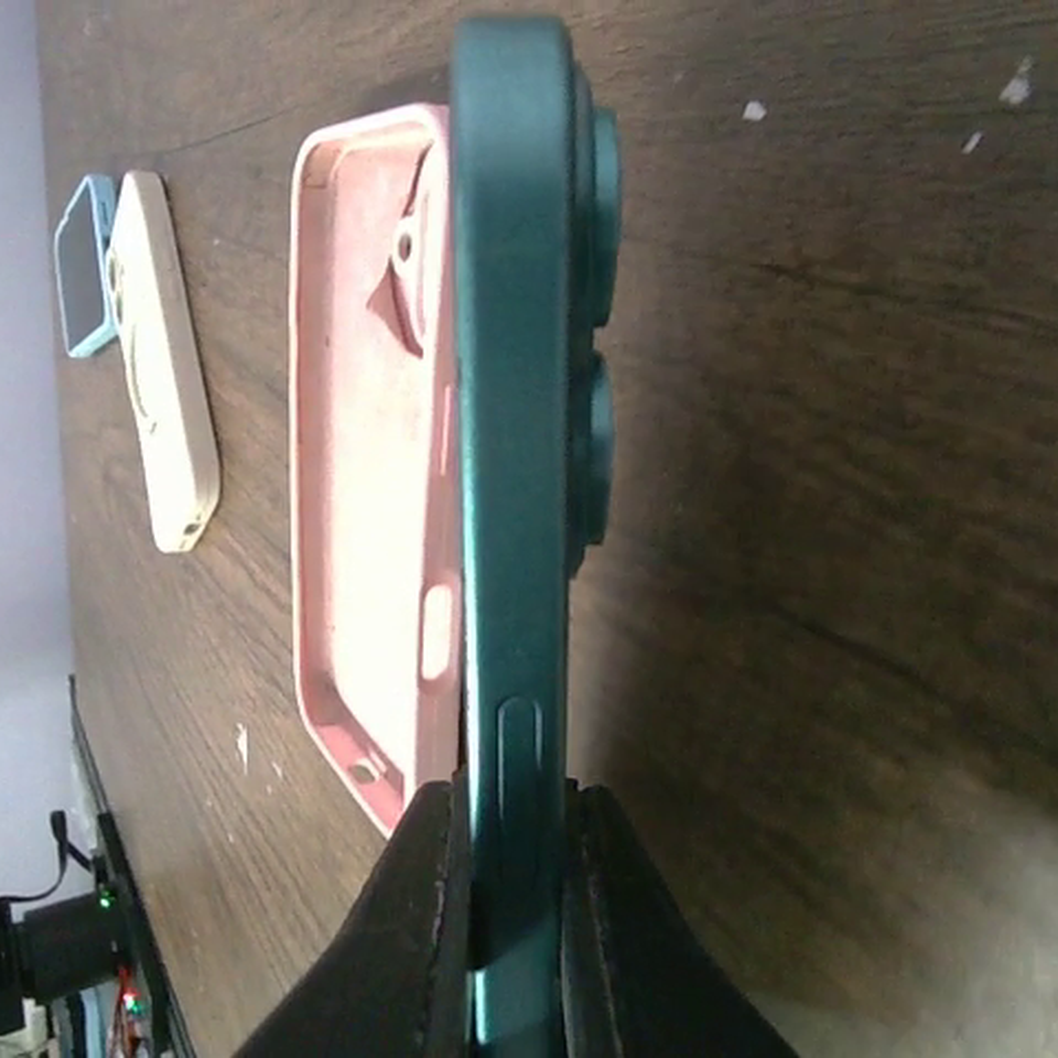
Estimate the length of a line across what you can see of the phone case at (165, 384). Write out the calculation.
Physical span ≈ 15.7 cm
Edges: (128, 173), (194, 544)
Apparent span = √((194 − 128)² + (544 − 173)²) = 377 px
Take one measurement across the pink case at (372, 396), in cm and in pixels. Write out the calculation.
Physical span ≈ 15.3 cm
Edges: (367, 118), (382, 830)
Apparent span = √((382 − 367)² + (830 − 118)²) = 712 px
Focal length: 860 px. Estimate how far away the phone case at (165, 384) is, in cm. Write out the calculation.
Depth = focal length × physical span ÷ apparent span = 860 × 15.7 ÷ 377 = 35.8 cm
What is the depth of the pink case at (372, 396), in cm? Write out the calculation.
Depth = focal length × physical span ÷ apparent span = 860 × 15.3 ÷ 712 = 18.5 cm
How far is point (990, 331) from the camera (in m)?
0.09
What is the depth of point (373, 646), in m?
0.21
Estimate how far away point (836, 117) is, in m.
0.10
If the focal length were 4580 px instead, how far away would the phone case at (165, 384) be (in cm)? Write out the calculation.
Depth = focal length × physical span ÷ apparent span = 4580 × 15.7 ÷ 377 = 190.7 cm
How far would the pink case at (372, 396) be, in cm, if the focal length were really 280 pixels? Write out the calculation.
Depth = focal length × physical span ÷ apparent span = 280 × 15.3 ÷ 712 = 6.0 cm
